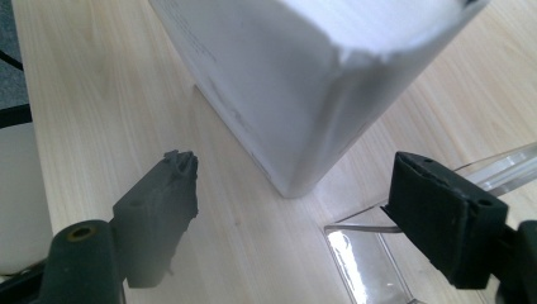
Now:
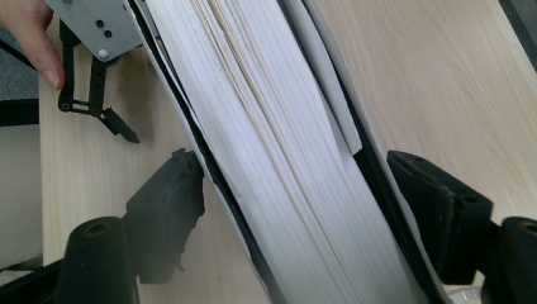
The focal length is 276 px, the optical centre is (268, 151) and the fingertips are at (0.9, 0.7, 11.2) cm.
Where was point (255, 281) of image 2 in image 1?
[277, 217]
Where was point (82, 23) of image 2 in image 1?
out of view
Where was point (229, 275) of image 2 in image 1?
[247, 218]
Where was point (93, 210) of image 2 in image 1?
[99, 196]
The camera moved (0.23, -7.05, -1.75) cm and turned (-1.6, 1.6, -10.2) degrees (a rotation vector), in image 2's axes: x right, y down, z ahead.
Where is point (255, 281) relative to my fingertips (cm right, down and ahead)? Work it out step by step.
In image 1: (277, 217)
Lens distortion: small
Corrected for the turn = (277, 217) rotated by (1.6, -1.6, 10.2) degrees = (258, 209)
Parallax in y = 209 - 281 = -72 px
Pixels from centre = 209 - 151 = 58 px
Depth = (focal length · move down - pixels from centre · move ahead) / parallax = (276 · (-7.05) - 58 · (-1.75)) / (-72) = (-1945.8 - (-101.5)) / (-72) = -1844.3 / (-72) = 25.6 cm
Right of the camera = (x - centre x) · depth / focal length = (255 - 268) · 25.6 / 276 = -1.2 cm
Down from the camera = (y - centre y) · depth / focal length = (281 - 151) · 25.6 / 276 = 12.1 cm
From the fingertips = (right, down, depth) - fingertips = (-1.2, 12.1, 25.6) - (0.9, 0.7, 11.2) = (-2.1, 11.4, 14.4) cm
Between the fingers? no
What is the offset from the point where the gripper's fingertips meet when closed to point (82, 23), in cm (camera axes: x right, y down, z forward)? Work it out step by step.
In image 1: out of view, so can't triangulate
Depth by eye ≈ 18.9 cm
Right of the camera = (x - centre x) · depth / focal length = (82 - 268) · 18.9 / 276 = -12.7 cm
Down from the camera = (y - centre y) · depth / focal length = (23 - 151) · 18.9 / 276 = -8.8 cm
From the fingertips = (right, down, depth) - fingertips = (-12.7, -8.8, 18.9) - (0.9, 0.7, 11.2) = (-13.6, -9.5, 7.7) cm
Between the fingers? no
